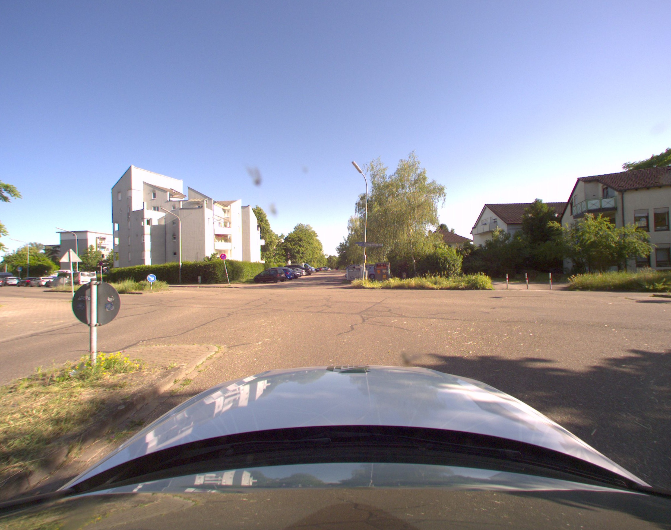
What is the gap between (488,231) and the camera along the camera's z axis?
40.0 m

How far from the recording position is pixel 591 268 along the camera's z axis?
20.1m

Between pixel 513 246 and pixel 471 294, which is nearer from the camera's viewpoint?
pixel 471 294

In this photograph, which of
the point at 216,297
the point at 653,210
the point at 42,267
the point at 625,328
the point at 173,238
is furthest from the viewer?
the point at 42,267

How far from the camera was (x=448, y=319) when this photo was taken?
7.12 m

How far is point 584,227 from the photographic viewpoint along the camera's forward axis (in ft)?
65.4

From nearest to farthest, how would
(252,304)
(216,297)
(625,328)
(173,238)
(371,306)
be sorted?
(625,328) < (371,306) < (252,304) < (216,297) < (173,238)

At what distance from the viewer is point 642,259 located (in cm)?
2043

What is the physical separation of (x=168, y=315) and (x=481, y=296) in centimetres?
1287

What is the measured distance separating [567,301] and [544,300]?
2.17ft

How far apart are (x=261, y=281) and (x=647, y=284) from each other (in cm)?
2891

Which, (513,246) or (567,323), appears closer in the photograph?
(567,323)

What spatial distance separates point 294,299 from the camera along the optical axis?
1312cm

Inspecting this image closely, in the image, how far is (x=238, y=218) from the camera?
5594cm

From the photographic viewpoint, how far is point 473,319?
7013 millimetres

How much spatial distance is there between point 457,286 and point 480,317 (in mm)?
10276

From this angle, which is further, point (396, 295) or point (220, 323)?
point (396, 295)

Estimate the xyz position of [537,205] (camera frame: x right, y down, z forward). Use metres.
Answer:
(25.75, -7.43, 32.73)

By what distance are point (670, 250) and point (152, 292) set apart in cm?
3999

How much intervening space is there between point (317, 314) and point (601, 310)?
8.64 m

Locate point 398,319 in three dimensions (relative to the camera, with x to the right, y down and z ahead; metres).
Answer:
(1.79, 1.52, 7.35)

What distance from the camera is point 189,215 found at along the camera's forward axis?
4490 centimetres

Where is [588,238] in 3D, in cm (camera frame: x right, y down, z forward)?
(1848, -190, 1857)
